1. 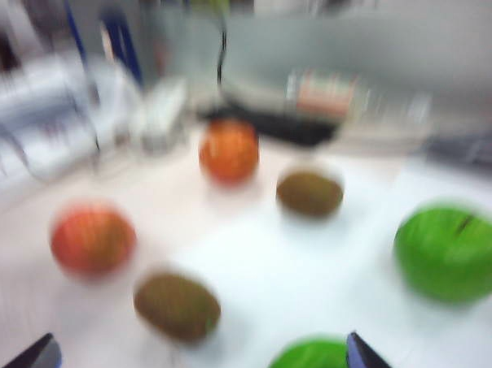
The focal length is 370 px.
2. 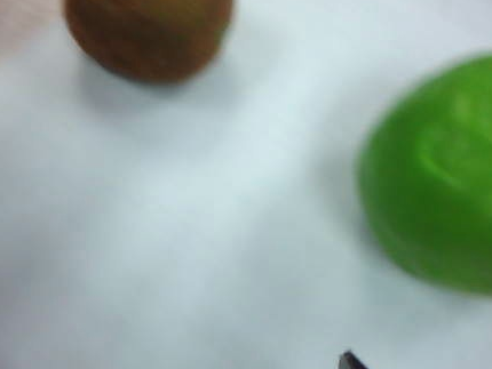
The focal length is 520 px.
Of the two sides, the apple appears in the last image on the right.
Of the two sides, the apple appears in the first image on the right.
